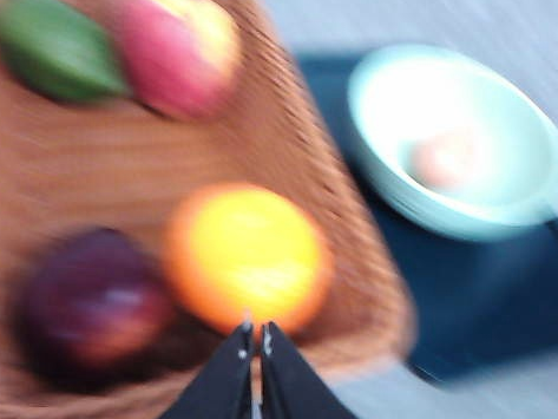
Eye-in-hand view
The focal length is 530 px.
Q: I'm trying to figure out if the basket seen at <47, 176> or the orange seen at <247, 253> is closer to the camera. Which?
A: The orange is closer.
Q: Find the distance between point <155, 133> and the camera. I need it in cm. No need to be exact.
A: Estimated at 35 centimetres.
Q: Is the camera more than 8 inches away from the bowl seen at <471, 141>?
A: yes
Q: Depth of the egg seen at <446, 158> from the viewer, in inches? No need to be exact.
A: Its depth is about 15 inches.
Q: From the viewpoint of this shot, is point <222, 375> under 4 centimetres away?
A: no
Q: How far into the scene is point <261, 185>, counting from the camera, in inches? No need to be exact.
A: It's about 13 inches away.
